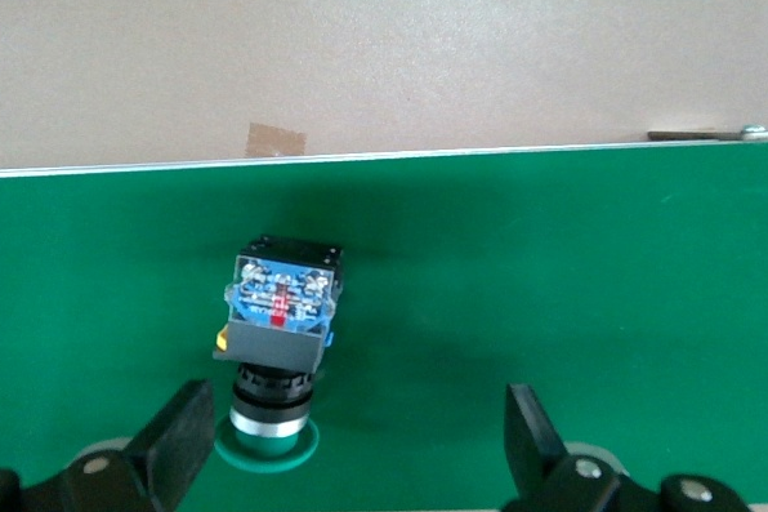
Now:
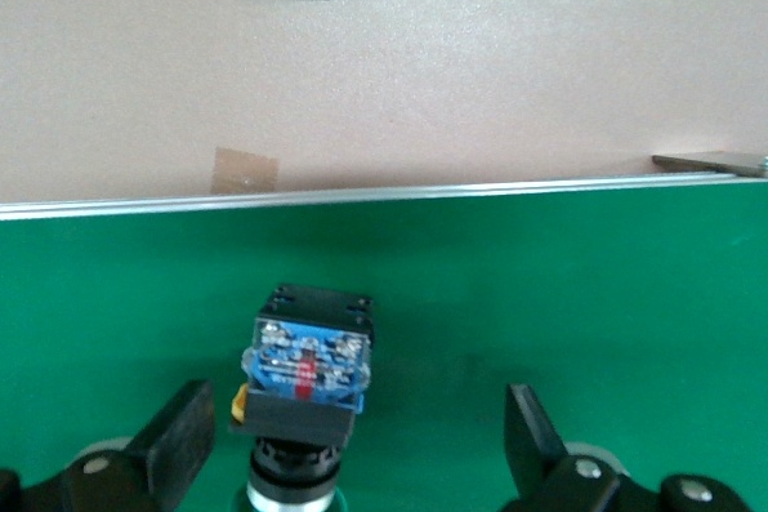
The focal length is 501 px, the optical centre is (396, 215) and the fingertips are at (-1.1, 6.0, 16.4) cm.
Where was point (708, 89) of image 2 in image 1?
[699, 71]
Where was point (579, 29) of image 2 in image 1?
[580, 15]
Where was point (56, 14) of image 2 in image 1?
[109, 3]
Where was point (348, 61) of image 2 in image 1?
[370, 44]
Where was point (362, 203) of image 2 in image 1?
[364, 160]
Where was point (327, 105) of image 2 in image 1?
[351, 84]
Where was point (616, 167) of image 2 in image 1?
[614, 139]
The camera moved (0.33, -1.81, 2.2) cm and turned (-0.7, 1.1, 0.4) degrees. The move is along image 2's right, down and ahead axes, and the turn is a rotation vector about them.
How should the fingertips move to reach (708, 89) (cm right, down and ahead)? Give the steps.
In image 1: (699, 71)
Lens distortion: small
Corrected for the turn = (699, 71) rotated by (0.7, -1.1, -0.4) degrees = (686, 64)
Shift in y = 64 - 89 = -25 px
Pixels from centre = 64 - 215 = -151 px
Depth = (focal length × move down - pixels from centre × move ahead) / shift = (501 × (-1.81) - (-151) × 2.2) / (-25) = (-906.81 - (-332.2)) / (-25) = -574.61 / (-25) = 23.0 cm
Right of the camera ≈ 14.5 cm
Down from the camera ≈ -5.8 cm
Offset = (right, down, depth) - fingertips = (14.5, -5.8, 23.0) - (-1.1, 6.0, 16.4) = (15.6, -11.8, 6.6) cm
Between the fingers? no
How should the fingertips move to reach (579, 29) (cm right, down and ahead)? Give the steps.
In image 1: (580, 15)
Lens distortion: small
Corrected for the turn = (580, 15) rotated by (0.7, -1.1, -0.4) degrees = (569, 8)
Shift in y = 8 - 29 = -21 px
Pixels from centre = 8 - 215 = -207 px
Depth = (focal length × move down - pixels from centre × move ahead) / shift = (501 × (-1.81) - (-207) × 2.2) / (-21) = (-906.81 - (-455.4)) / (-21) = -451.41 / (-21) = 21.5 cm
Right of the camera = (x - centre x) × depth / focal length = (579 - 396) × 21.5 / 501 = 7.9 cm
Down from the camera = (y - centre y) × depth / focal length = (29 - 215) × 21.5 / 501 = -8.0 cm
Offset = (right, down, depth) - fingertips = (7.9, -8.0, 21.5) - (-1.1, 6.0, 16.4) = (9.0, -14.0, 5.1) cm
Between the fingers? no
